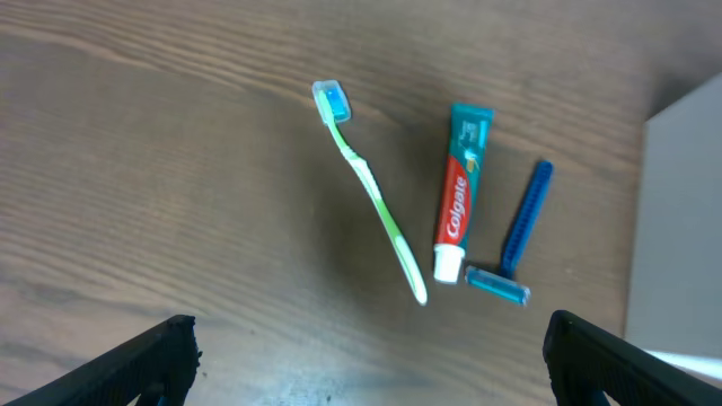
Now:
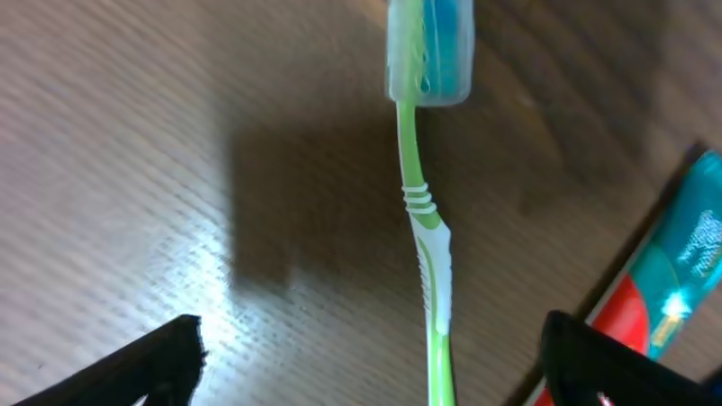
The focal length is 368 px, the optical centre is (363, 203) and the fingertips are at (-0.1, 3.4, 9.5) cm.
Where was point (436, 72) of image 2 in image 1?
[336, 111]
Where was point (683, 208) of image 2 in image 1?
[455, 124]
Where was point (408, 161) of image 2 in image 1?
[338, 139]
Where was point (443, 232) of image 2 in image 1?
[362, 161]
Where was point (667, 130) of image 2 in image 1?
[437, 104]
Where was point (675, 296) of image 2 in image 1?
[466, 152]
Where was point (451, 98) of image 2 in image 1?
[346, 118]
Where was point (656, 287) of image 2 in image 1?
[458, 152]
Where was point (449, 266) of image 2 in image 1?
[370, 173]
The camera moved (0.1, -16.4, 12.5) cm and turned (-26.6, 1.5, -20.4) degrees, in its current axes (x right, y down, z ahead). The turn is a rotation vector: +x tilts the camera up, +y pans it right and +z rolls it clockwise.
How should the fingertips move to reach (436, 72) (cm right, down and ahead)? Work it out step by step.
Same point in image 1: (336, 111)
Lens distortion: small
With the camera's turn undone = (336, 111) rotated by (26.6, -1.5, 20.4) degrees = (397, -116)
Shift in y = -116 - 72 = -188 px
Pixels from centre = -116 - 203 = -319 px
Depth = (focal length * move down - pixels from centre * move ahead) / shift = (368 * (-16.4) - (-319) * 12.5) / (-188) = (-6035.2 - (-3987.5)) / (-188) = -2047.7 / (-188) = 10.9 cm
Right of the camera = (x - centre x) * depth / focal length = (436 - 363) * 10.9 / 368 = 2.2 cm
Down from the camera = (y - centre y) * depth / focal length = (72 - 203) * 10.9 / 368 = -3.9 cm
Offset = (right, down, depth) - fingertips = (2.2, -3.9, 10.9) - (-0.1, 3.4, 9.5) = (2.3, -7.3, 1.4) cm
Between the fingers? no
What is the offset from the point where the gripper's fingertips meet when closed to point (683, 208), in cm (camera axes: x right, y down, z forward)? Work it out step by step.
Same point in image 1: (455, 124)
Lens distortion: small
With the camera's turn undone = (455, 124) rotated by (26.6, -1.5, 20.4) degrees = (525, -37)
Shift in y = -37 - 208 = -245 px
Pixels from centre = -37 - 203 = -240 px
Depth = (focal length * move down - pixels from centre * move ahead) / shift = (368 * (-16.4) - (-240) * 12.5) / (-245) = (-6035.2 - (-3000)) / (-245) = -3035.2 / (-245) = 12.4 cm
Right of the camera = (x - centre x) * depth / focal length = (683 - 363) * 12.4 / 368 = 10.8 cm
Down from the camera = (y - centre y) * depth / focal length = (208 - 203) * 12.4 / 368 = 0.2 cm
Offset = (right, down, depth) - fingertips = (10.8, 0.2, 12.4) - (-0.1, 3.4, 9.5) = (10.9, -3.2, 2.9) cm
Between the fingers? no
